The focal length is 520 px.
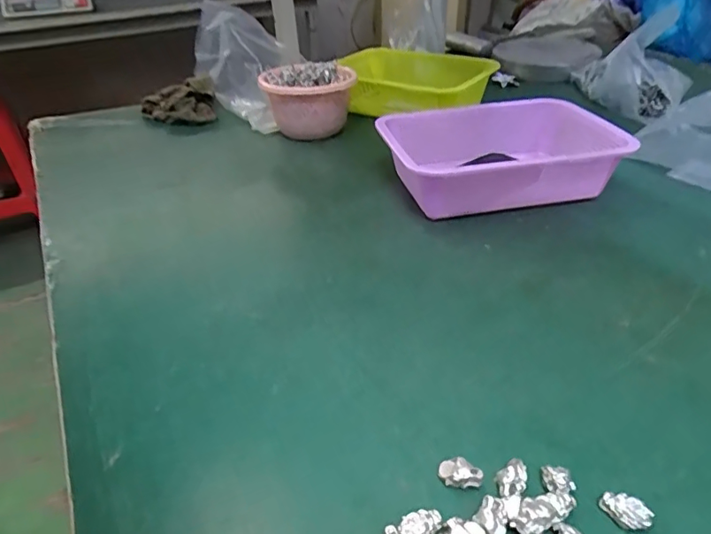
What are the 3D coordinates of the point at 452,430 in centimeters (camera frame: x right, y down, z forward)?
(6.6, 11.2, 35.4)

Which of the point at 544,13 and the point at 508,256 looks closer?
the point at 508,256

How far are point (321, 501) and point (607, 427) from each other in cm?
19.8

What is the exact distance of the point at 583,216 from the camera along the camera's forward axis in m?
0.59

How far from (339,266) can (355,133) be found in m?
0.39

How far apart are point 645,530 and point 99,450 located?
33.4 cm

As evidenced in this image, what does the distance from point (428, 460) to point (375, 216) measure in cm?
33.1

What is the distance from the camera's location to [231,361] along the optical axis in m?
0.41

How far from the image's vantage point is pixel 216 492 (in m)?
0.32

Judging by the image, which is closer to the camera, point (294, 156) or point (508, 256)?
point (508, 256)

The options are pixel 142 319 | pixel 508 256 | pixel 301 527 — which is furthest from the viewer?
pixel 508 256

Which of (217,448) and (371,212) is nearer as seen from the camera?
(217,448)

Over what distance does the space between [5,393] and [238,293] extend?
3.834ft

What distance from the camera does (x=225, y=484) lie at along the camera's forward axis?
324 mm

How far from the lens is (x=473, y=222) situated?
0.58 metres

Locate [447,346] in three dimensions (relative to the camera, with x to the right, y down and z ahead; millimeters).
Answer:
(76, 65, 427)

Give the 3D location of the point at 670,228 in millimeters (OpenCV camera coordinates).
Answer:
(335, -41, 549)

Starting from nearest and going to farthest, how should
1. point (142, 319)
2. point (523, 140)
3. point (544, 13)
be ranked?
point (142, 319) < point (523, 140) < point (544, 13)

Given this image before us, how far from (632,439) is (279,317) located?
0.937ft

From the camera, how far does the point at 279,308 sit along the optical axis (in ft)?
1.54

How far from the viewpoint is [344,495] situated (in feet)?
1.03

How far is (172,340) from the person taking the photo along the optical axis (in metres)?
0.42

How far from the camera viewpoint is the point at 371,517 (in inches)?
11.89
